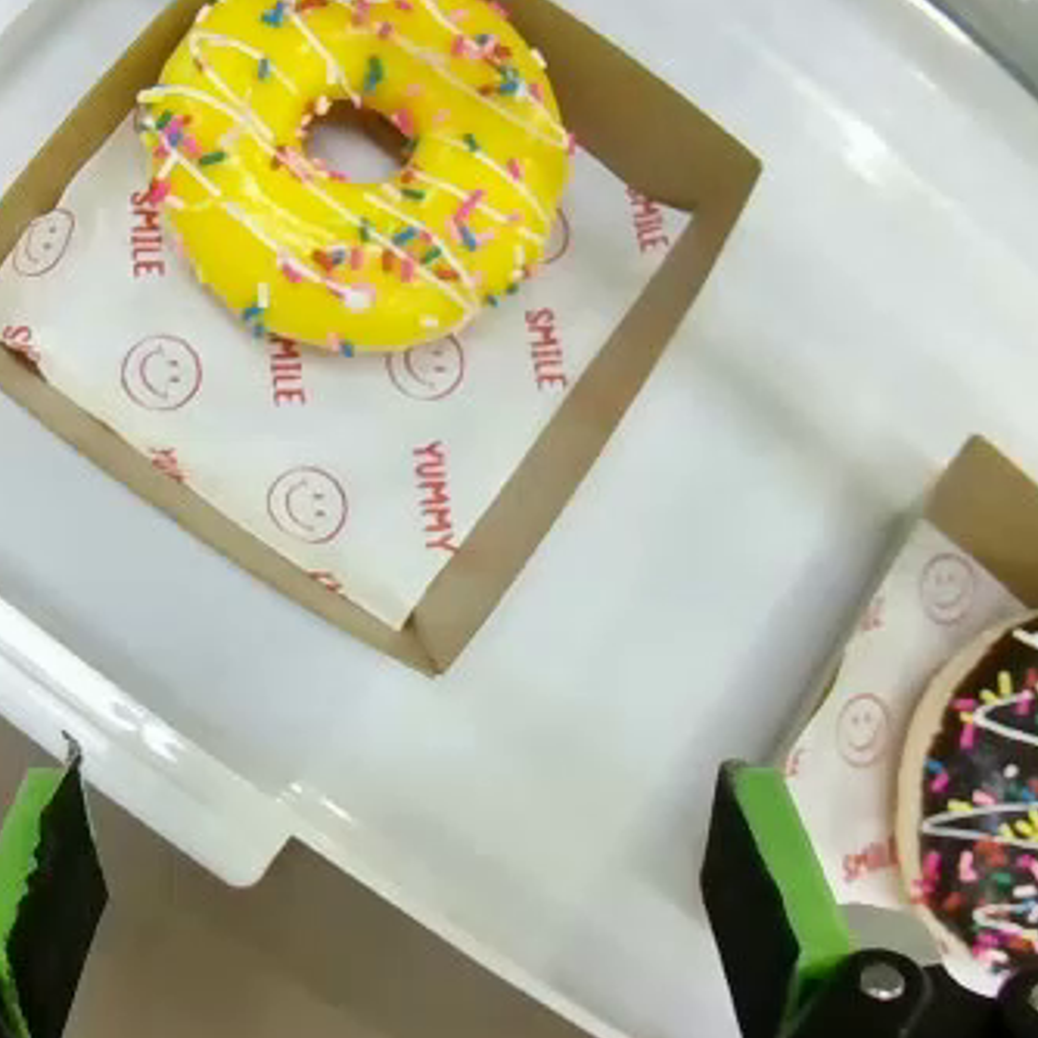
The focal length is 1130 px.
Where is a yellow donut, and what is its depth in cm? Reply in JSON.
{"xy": [352, 268], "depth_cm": 22.6}
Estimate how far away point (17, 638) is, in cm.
21.9
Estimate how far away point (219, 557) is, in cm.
24.5
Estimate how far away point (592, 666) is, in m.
0.253
